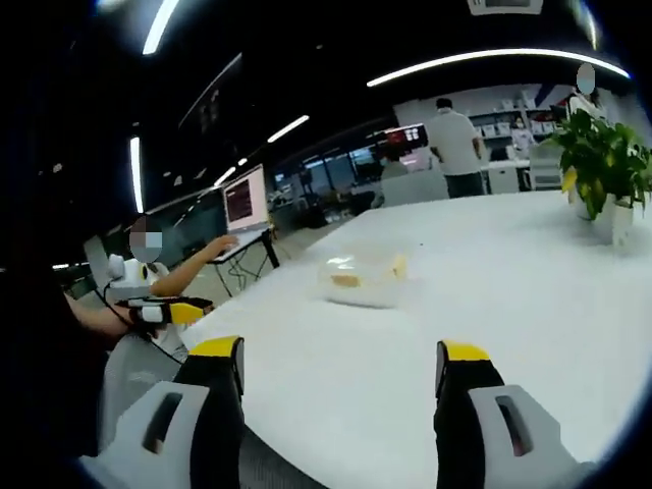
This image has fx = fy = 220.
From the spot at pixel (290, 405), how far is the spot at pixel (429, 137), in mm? 2795 mm
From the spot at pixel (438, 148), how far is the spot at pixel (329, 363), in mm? 2582 mm
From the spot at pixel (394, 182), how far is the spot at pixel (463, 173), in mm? 1217 mm
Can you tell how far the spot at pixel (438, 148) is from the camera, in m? 2.130 m
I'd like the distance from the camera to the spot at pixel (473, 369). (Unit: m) 0.066 m
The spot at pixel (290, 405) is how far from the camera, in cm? 22.9 cm
